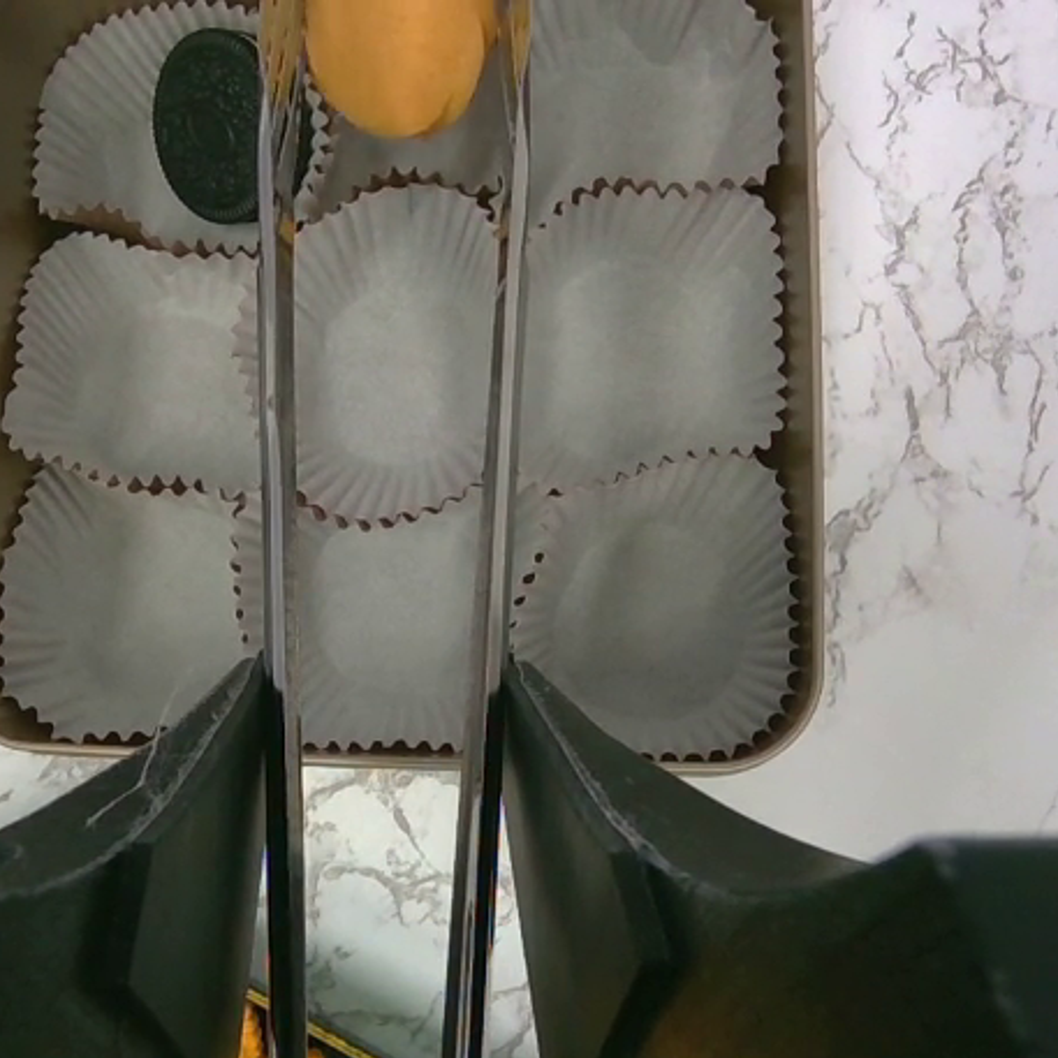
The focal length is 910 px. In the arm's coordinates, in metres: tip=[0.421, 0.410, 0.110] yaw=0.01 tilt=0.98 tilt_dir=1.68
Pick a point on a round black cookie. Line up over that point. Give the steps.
Round black cookie: at (207, 93)
Spot straight below the gripper: (435, 675)
Offset right in the picture: about -0.055 m
Offset up in the picture: about 0.148 m
Picture right, in the arm's axes = (cos(yaw), sin(yaw)) = (cos(0.01), sin(0.01)) = (1.000, 0.010)
Picture up, in the arm's axes = (-sin(yaw), cos(yaw)) = (-0.010, 1.000)
Move = offset right * picture right + offset up * picture up = -0.055 * (1.000, 0.010) + 0.148 * (-0.010, 1.000) = (-0.056, 0.147) m
New position = tip + move = (0.421, 0.410) + (-0.056, 0.147) = (0.365, 0.557) m
Distance to move = sqrt((-0.056)^2 + 0.147^2) = 0.157 m
Lined up to begin with (within 0.02 m)? 0.157 >= 0.02, so no
